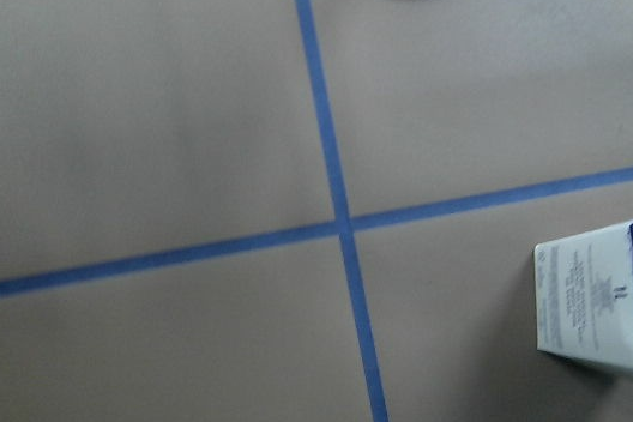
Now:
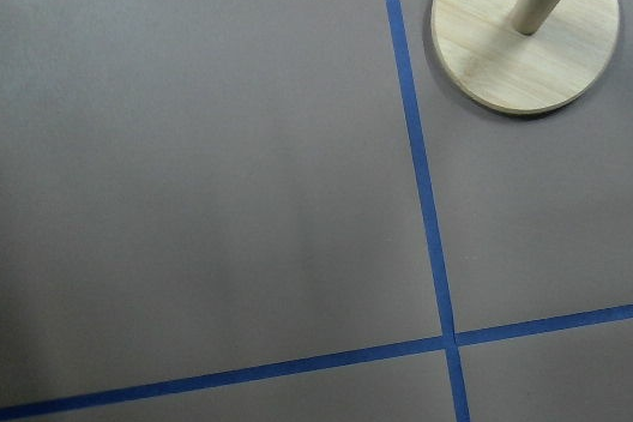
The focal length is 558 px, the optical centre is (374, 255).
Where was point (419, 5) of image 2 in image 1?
out of view
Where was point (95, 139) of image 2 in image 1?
out of view
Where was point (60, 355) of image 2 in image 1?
out of view
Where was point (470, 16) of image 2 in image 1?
out of view
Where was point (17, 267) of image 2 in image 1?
out of view
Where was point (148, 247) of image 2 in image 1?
out of view
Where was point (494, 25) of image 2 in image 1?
out of view
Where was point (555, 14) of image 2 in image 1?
out of view
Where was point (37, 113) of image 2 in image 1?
out of view
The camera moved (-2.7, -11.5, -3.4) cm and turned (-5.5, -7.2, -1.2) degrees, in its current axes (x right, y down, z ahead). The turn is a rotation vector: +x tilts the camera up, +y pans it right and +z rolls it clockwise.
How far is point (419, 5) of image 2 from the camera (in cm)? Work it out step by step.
Same point in image 1: out of view, so can't triangulate
Depth ≈ 38.6 cm
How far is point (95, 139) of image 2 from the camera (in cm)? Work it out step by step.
Same point in image 1: out of view, so can't triangulate
Depth ≈ 39.7 cm
